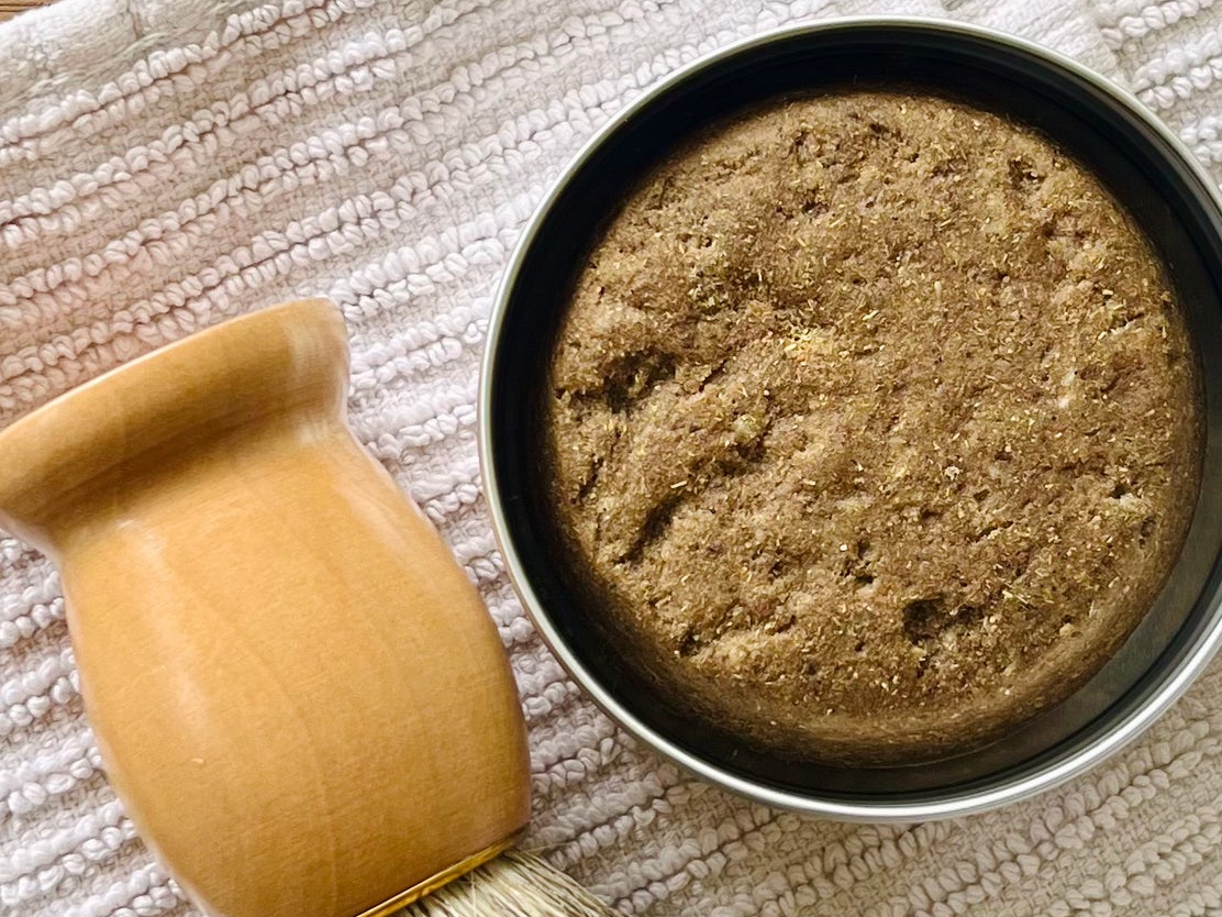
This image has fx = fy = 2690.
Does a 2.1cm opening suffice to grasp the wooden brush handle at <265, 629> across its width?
No.
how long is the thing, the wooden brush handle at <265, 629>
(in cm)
5.1cm.
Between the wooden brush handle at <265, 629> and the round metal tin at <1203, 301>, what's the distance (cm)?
8.7cm.
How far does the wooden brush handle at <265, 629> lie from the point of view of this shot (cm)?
22.5cm.
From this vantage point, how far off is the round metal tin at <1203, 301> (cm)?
23.9cm.
